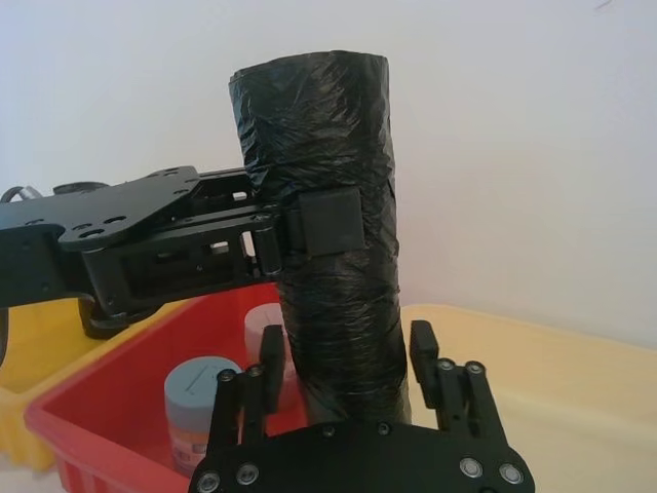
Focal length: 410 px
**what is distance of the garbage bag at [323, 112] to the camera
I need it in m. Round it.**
0.10

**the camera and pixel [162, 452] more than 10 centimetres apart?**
yes

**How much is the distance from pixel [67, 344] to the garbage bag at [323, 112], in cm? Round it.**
42

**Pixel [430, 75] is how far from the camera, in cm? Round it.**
34

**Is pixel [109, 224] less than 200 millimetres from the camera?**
yes

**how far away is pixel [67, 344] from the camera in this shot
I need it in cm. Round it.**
40

